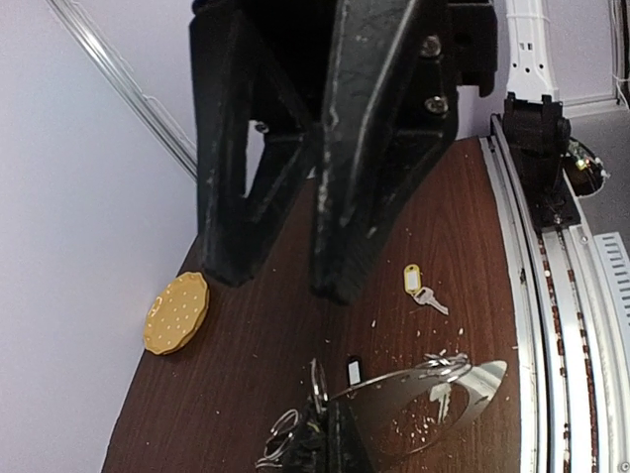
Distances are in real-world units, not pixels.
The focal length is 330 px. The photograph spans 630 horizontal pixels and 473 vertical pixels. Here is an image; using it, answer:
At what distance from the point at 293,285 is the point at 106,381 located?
1.467 ft

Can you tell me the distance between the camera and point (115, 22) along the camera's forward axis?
1.829 feet

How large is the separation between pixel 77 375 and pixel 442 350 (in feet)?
2.112

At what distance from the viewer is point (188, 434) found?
438 mm

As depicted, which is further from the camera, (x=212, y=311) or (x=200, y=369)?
(x=212, y=311)

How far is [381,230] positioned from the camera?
0.077m

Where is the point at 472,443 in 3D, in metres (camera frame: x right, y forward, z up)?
(0.159, 0.265, -0.209)

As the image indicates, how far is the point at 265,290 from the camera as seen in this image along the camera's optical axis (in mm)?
573

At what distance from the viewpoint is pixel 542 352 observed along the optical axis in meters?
0.287

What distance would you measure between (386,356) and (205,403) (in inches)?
11.83

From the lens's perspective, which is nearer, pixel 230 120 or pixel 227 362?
pixel 230 120

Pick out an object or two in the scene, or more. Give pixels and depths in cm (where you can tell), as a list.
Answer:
- black-and-white-tagged key [353, 371]: 38.9 cm
- keyring [442, 366]

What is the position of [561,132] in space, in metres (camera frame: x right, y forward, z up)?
(0.294, 0.312, 0.128)

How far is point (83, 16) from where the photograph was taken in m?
0.540

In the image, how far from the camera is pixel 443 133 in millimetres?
93

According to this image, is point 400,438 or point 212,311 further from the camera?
point 212,311

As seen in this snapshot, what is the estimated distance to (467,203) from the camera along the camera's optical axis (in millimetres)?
474

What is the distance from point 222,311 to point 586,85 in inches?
32.49
